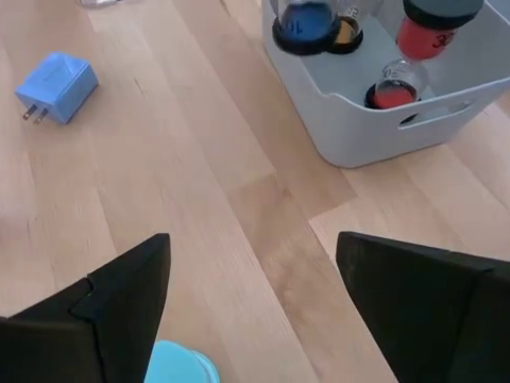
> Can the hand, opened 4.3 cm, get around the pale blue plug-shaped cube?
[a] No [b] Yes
[a]
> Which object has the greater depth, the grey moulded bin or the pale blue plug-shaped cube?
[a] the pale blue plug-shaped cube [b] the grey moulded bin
[a]
